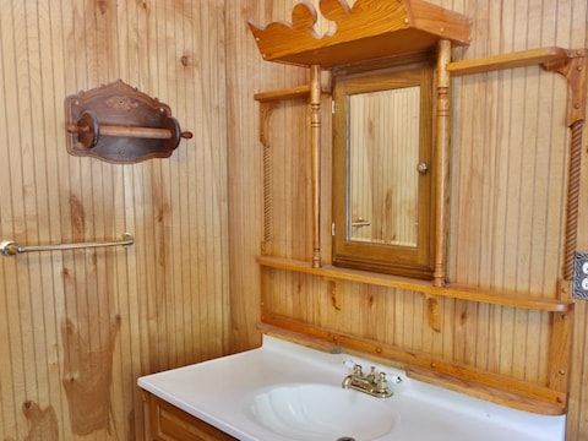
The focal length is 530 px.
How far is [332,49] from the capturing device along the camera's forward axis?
4.98ft

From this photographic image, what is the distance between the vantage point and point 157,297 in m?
2.13

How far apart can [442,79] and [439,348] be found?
0.77m

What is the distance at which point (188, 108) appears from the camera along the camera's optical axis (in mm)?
2147

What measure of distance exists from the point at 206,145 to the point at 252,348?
2.83 ft

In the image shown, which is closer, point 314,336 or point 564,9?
point 564,9

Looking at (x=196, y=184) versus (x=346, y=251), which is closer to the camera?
(x=346, y=251)

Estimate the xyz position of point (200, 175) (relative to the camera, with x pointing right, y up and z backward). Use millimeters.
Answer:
(-380, 182, -2201)

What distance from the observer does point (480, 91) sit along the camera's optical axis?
54.4 inches

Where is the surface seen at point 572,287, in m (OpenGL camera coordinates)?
(0.67, -0.16, -1.23)

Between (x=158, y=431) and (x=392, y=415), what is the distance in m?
0.78

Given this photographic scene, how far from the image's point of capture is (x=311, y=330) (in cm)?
192

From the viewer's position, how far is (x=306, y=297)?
6.44ft

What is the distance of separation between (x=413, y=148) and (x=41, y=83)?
123 centimetres

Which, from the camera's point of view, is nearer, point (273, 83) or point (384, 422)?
point (384, 422)

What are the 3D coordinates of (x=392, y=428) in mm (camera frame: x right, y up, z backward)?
(264, -556, -1407)

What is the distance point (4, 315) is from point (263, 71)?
4.05 ft

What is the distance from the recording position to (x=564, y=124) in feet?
4.03

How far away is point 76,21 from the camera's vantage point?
1863 millimetres

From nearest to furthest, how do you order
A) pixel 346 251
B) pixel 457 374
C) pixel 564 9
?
pixel 564 9
pixel 457 374
pixel 346 251

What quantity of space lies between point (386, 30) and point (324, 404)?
114 centimetres

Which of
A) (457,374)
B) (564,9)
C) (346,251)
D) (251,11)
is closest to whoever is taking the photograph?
(564,9)

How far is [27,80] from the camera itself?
1.78 meters
